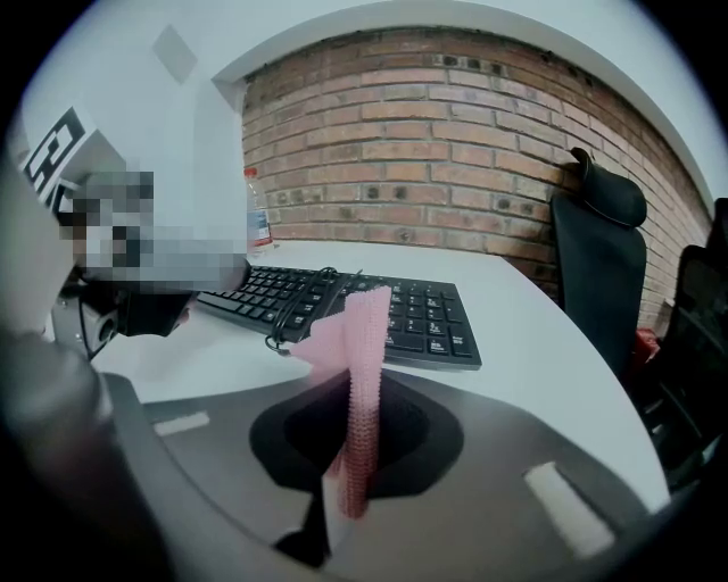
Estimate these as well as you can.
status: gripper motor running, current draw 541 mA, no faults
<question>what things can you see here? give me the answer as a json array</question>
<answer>["pink cloth", "black keyboard", "black cable", "plastic bottle with red cap", "white desk", "black office chairs", "brick wall"]</answer>
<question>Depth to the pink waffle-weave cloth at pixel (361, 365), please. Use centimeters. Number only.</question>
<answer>9</answer>
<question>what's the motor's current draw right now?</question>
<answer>the motor is drawing 541 mA.</answer>
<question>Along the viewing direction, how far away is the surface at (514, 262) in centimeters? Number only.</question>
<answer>42</answer>
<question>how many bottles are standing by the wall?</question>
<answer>just one</answer>
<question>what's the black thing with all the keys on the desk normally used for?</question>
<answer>it's used for typing text and commands into a computer.</answer>
